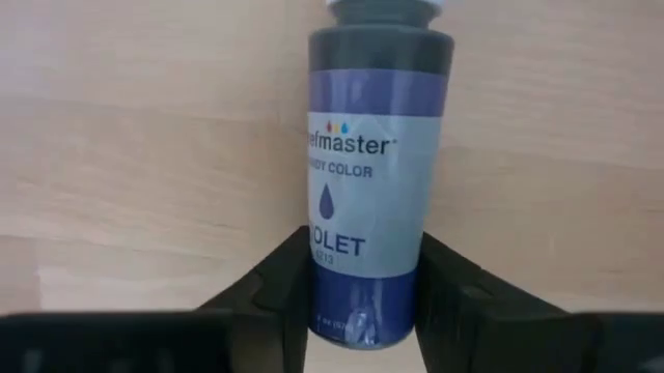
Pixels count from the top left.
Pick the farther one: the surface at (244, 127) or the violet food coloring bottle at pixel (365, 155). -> The surface at (244, 127)
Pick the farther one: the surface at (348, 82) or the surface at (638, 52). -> The surface at (638, 52)
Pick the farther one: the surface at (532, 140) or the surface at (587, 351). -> The surface at (532, 140)
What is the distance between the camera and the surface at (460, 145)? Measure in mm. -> 105 mm
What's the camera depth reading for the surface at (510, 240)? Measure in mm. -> 111 mm
